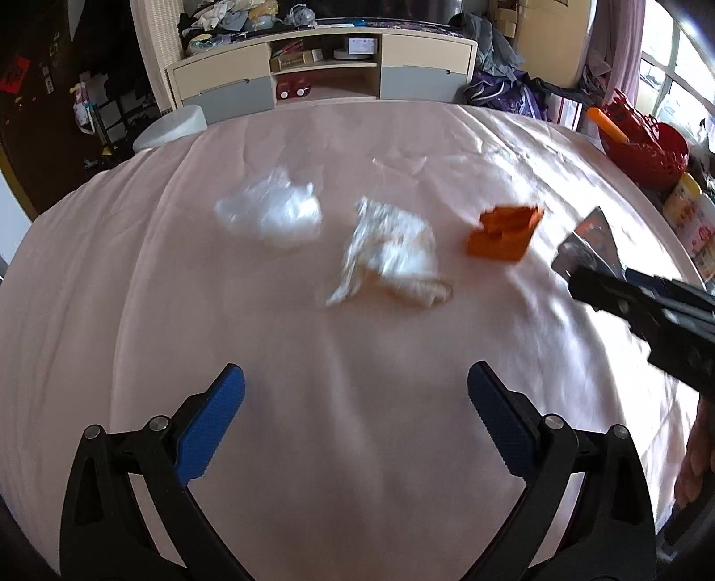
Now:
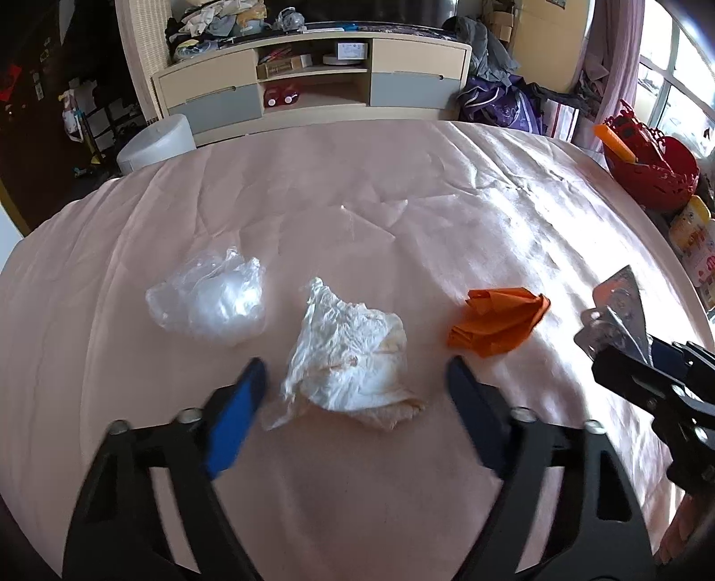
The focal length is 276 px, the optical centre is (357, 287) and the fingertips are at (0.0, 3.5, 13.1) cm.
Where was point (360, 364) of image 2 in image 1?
[404, 243]
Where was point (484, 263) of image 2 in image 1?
[491, 202]
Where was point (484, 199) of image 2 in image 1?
[489, 161]
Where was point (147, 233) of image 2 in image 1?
[196, 180]
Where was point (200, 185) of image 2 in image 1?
[243, 145]
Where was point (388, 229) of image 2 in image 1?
[413, 176]
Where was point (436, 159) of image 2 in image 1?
[448, 131]
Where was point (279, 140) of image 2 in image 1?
[311, 113]
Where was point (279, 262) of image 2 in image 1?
[326, 195]
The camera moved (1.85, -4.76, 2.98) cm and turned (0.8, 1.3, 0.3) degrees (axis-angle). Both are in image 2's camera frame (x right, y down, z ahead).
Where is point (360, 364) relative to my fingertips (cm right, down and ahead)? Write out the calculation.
Match in image 1: (404, 243)
Lens distortion: small
Without the rotation = (404, 243) rotated by (-0.8, -1.3, -0.3) degrees = (397, 247)
Parallax in y = 247 - 364 = -117 px
Pixels from centre = 247 - 287 = -40 px
Depth = (focal length * move down - pixels from centre * move ahead) / parallax = (276 * (-4.76) - (-40) * 2.98) / (-117) = (-1313.76 - (-119.2)) / (-117) = -1194.56 / (-117) = 10.2 cm
Right of the camera = (x - centre x) * depth / focal length = (360 - 357) * 10.2 / 276 = 0.1 cm
Down from the camera = (y - centre y) * depth / focal length = (364 - 287) * 10.2 / 276 = 2.8 cm
From the fingertips = (right, down, depth) - fingertips = (0.1, 2.8, 10.2) - (0.0, 3.5, 13.1) = (0.1, -0.7, -2.9) cm
Would the fingertips close on that exact spot? maybe
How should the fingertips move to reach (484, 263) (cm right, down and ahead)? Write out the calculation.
Match in image 1: (491, 202)
Lens distortion: too large to triangulate
Estimated depth ~ 15.8 cm
Right of the camera ~ 7.8 cm
Down from the camera ~ -1.5 cm
From the fingertips = (right, down, depth) - fingertips = (7.8, -1.5, 15.8) - (0.0, 3.5, 13.1) = (7.8, -5.0, 2.7) cm
Would the fingertips close on that exact spot? no
